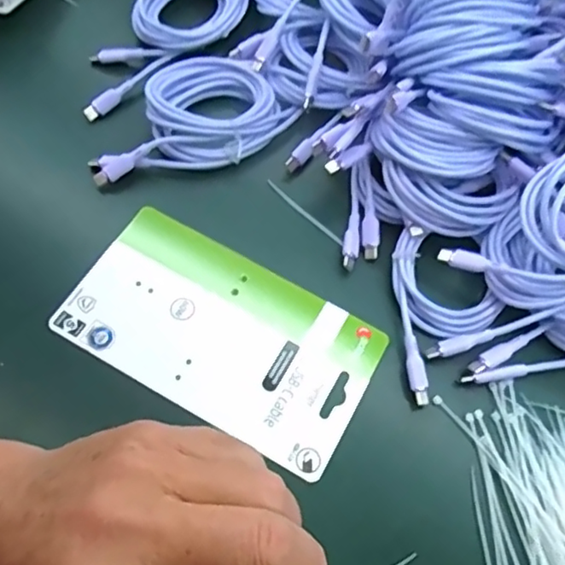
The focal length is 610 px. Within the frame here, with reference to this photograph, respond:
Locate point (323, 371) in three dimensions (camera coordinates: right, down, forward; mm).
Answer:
(24, 52, 355)

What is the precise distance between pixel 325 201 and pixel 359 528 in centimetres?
21.6

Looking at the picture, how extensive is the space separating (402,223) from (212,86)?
16.7cm

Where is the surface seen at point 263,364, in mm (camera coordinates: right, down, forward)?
(-11, 48, 354)

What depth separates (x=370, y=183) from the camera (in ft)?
1.308

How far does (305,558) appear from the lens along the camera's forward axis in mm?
198

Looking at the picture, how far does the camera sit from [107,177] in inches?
15.42

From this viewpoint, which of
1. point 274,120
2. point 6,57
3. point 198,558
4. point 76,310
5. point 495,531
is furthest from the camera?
point 6,57

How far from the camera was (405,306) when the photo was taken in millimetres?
366

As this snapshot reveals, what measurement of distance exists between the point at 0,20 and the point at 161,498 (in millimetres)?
398

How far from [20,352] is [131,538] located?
53.6 centimetres

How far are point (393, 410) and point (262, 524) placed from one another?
173mm

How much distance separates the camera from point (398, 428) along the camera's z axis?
0.347 meters

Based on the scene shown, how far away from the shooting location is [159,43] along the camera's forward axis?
43.9 centimetres

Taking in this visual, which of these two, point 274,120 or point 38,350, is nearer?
point 274,120

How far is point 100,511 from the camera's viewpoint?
0.614ft

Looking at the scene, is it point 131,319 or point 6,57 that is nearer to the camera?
point 131,319

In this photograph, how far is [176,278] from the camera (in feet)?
1.230

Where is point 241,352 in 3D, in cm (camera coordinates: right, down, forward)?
(-2.4, 4.1, 35.8)

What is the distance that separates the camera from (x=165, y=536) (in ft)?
0.606

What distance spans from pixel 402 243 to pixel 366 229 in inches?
1.00

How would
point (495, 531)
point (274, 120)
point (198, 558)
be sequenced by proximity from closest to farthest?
point (198, 558) < point (495, 531) < point (274, 120)

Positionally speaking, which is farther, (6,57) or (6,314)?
(6,314)
